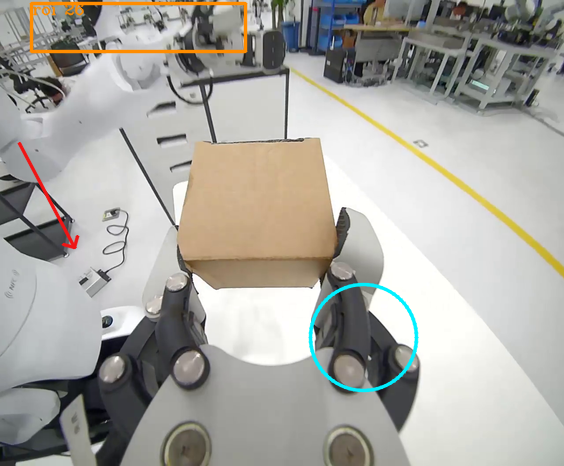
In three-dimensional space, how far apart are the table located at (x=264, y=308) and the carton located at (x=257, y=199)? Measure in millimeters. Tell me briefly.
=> About 401 millimeters apart.
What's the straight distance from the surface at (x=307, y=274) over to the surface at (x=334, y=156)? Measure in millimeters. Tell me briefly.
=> About 2077 millimeters, straight-line.
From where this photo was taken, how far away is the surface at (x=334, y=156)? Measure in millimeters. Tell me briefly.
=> Roughly 1999 millimeters.
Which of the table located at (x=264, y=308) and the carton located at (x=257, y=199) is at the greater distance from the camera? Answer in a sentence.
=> I'd go with the table.
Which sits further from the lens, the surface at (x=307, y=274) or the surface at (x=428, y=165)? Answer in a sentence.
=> The farther one is the surface at (x=428, y=165).
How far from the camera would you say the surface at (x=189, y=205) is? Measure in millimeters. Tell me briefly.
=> Roughly 113 millimeters.
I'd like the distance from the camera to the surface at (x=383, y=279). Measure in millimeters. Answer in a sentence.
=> The surface at (x=383, y=279) sits about 496 millimeters away.
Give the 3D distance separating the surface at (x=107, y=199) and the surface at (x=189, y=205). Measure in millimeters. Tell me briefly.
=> 2150 millimeters
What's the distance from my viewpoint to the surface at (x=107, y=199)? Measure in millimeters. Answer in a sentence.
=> It's about 1768 millimeters away.
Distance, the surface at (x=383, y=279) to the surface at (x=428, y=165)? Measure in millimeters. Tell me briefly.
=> Roughly 1929 millimeters.
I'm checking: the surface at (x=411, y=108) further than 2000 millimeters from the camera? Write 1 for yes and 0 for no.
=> 1
